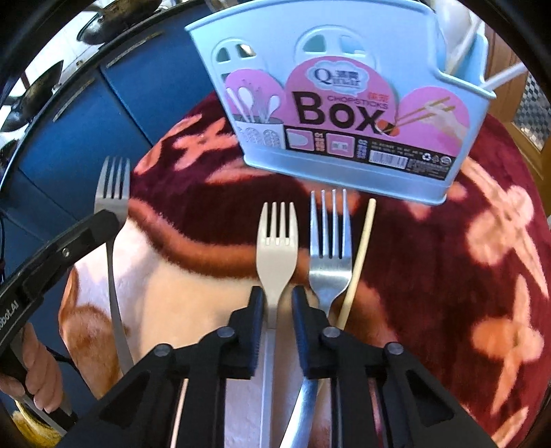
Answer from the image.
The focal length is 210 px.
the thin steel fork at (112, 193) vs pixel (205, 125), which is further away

The more distant is pixel (205, 125).

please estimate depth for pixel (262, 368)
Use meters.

That's 0.102 meters.

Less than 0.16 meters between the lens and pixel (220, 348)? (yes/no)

Yes

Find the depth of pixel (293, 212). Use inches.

That's 5.4 inches.

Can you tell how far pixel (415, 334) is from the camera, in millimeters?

Estimated at 93 millimeters.

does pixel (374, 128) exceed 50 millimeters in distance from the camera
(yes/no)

Yes

